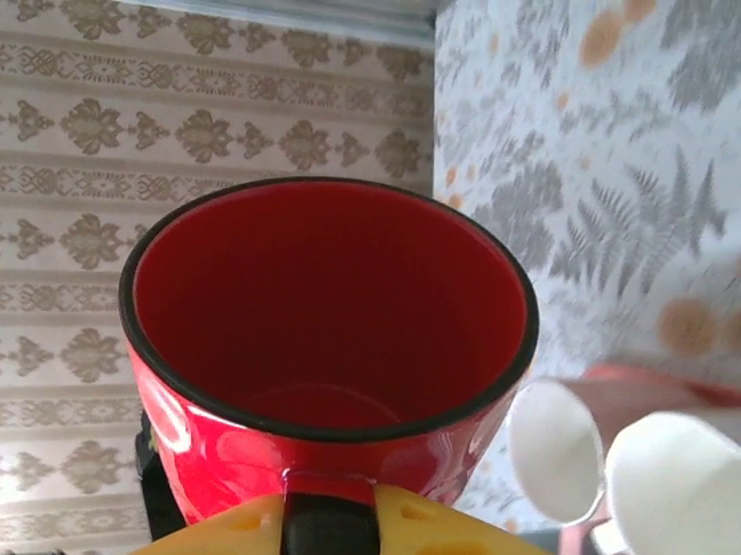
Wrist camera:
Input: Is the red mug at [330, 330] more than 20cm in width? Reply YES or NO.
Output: NO
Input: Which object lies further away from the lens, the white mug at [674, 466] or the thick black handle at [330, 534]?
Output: the white mug
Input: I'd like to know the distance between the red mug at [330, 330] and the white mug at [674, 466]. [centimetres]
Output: 20.5cm
